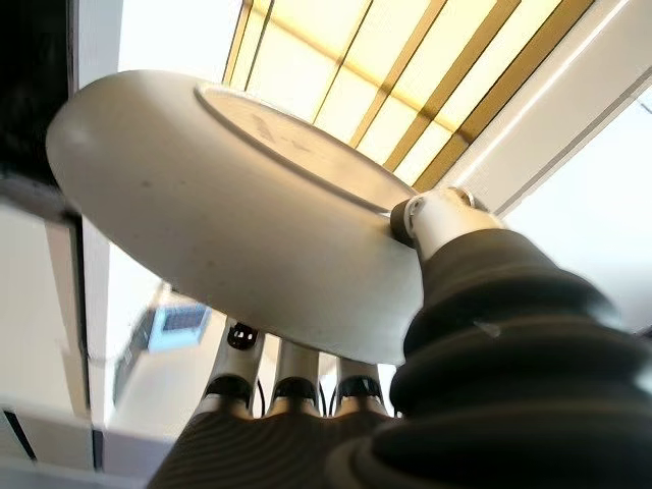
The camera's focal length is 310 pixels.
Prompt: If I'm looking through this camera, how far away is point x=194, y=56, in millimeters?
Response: approximately 539 millimeters

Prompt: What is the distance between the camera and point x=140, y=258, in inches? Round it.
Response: approximately 3 inches

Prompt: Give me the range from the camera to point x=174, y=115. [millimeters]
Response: approximately 90 millimeters

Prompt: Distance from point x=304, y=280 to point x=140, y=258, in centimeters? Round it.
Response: approximately 5 centimeters

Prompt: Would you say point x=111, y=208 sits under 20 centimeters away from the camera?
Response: yes

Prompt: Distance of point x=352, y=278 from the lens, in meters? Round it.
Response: approximately 0.09 meters

